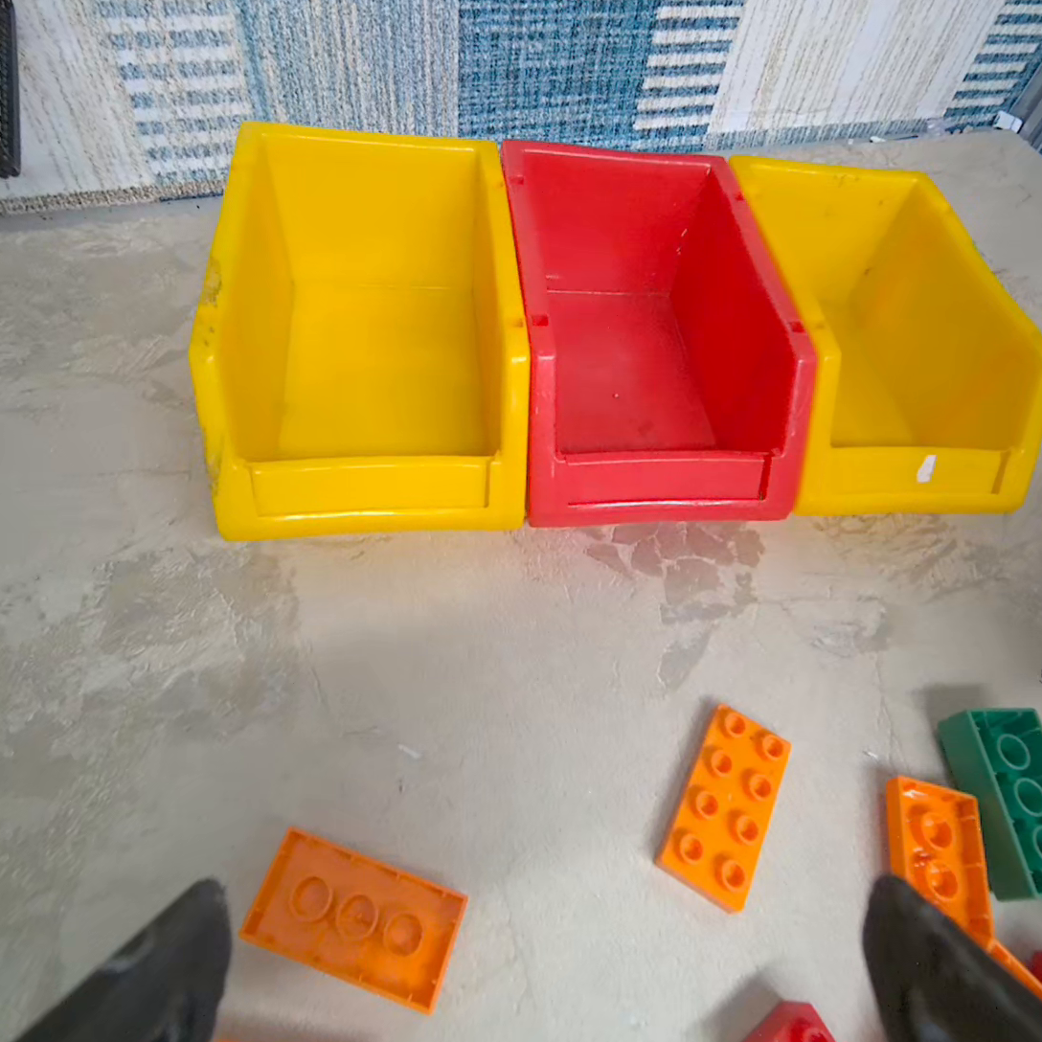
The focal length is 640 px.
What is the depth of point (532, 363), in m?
0.247
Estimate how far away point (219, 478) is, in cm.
23.9
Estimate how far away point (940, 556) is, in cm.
32.7
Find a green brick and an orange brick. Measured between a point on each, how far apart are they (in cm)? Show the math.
Green brick: pixel (999, 758), depth ≈ 25.4 cm
Orange brick: pixel (725, 813), depth ≈ 23.9 cm
Difference across the image ≈ 11.4 cm
Depth difference = 25.4 − 23.9 = 1.5 cm
Distance = √(difference across the image² + depth difference²) = √(11.4² + 1.5²) = 11.5 cm
